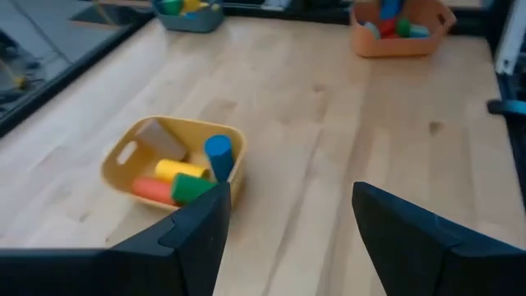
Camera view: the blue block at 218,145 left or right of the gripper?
left
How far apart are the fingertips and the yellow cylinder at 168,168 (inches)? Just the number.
9.6
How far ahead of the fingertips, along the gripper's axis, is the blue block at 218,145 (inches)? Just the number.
7.1
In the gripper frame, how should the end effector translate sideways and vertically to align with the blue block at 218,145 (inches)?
left by 2.5, down by 1.5
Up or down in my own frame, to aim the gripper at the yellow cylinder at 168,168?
down
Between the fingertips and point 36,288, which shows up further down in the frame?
point 36,288
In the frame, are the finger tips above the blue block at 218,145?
no
